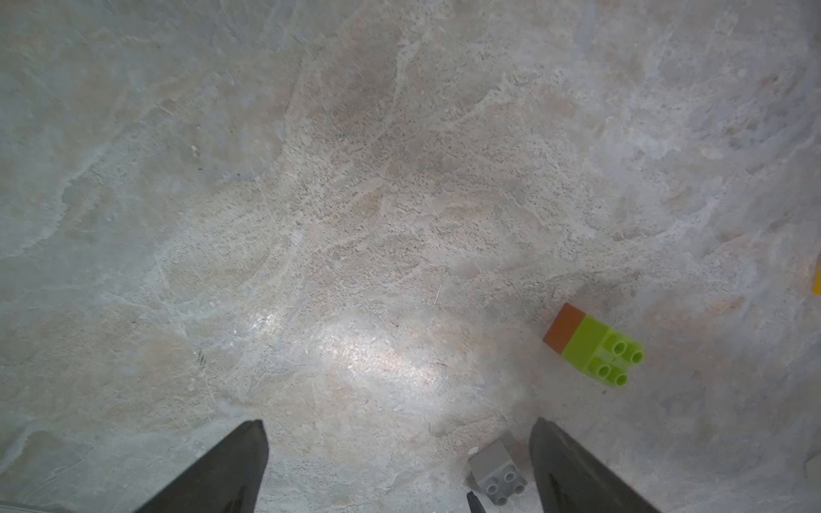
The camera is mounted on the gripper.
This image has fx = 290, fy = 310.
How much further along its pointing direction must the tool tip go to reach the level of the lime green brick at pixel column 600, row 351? Around 2.9 inches to go.
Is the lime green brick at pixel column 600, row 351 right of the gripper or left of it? Right, no doubt.
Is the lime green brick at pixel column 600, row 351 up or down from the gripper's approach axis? Go down.
